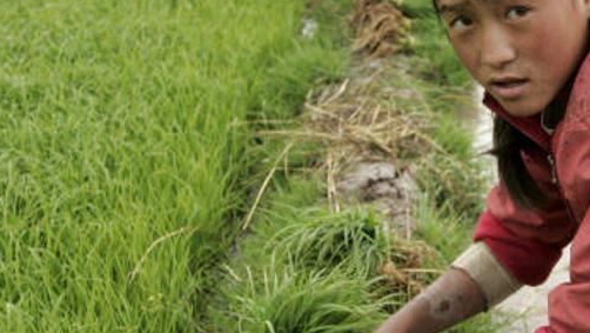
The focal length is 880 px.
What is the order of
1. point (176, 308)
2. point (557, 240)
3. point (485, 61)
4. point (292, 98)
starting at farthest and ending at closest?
point (292, 98), point (176, 308), point (557, 240), point (485, 61)

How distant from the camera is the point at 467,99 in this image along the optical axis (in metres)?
3.63

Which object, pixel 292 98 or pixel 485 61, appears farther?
pixel 292 98

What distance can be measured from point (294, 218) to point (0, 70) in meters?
1.53

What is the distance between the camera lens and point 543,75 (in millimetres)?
1206

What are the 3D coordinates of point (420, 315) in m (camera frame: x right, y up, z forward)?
(0.24, -0.29, 1.69)

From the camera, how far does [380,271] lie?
2.29 m

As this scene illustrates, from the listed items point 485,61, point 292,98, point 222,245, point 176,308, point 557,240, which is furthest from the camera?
point 292,98

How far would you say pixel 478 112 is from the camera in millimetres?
3679

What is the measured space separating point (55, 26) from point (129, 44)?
42 centimetres

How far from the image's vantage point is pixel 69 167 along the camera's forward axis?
2.73 m

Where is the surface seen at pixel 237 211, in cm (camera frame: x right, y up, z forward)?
(-19, -15, 293)

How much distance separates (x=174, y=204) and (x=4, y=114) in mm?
872

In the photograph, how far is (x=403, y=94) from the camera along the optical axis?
3.47m

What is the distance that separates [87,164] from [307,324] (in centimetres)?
103

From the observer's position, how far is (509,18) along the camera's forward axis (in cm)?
119

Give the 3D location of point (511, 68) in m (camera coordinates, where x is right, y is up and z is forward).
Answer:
(0.30, 0.14, 1.20)

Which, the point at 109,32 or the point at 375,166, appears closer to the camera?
the point at 375,166

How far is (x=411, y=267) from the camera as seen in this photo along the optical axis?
2.34 m

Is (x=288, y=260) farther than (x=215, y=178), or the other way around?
(x=215, y=178)

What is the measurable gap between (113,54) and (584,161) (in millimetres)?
2793

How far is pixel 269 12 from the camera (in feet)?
13.8

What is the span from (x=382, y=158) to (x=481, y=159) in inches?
17.9
